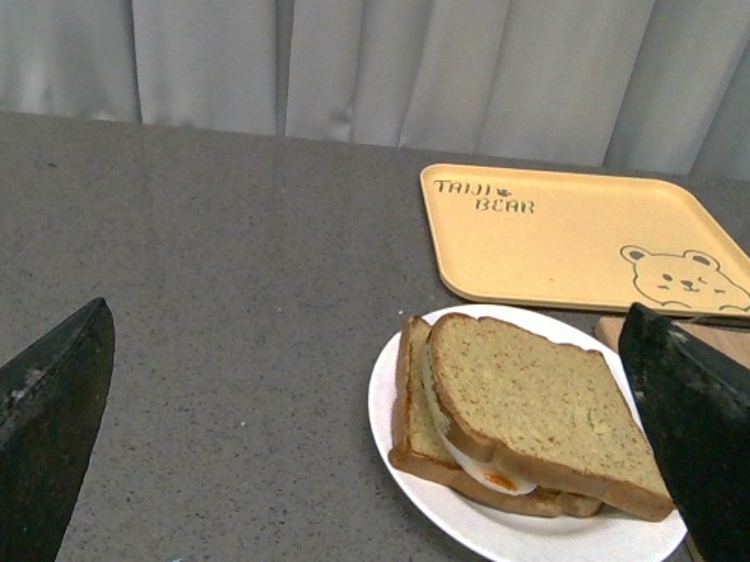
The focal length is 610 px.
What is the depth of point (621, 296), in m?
0.54
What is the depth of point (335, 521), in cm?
34.9
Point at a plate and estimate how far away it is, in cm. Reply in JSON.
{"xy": [508, 538], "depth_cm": 32.5}
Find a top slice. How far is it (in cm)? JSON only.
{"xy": [535, 406], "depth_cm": 34.6}
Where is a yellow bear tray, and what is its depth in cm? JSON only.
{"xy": [521, 238], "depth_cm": 60.7}
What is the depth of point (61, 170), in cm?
66.4
